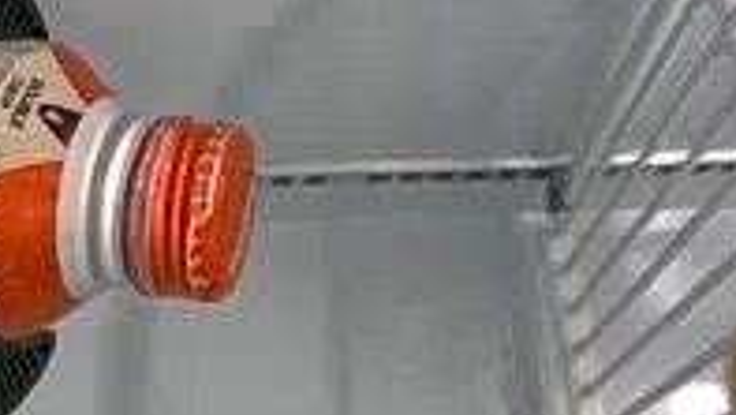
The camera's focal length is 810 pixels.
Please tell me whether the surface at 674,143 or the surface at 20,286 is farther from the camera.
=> surface at 674,143
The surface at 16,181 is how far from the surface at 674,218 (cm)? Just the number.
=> 30.8
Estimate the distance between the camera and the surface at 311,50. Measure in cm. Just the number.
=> 27.5
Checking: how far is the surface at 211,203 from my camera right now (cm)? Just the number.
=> 13.5
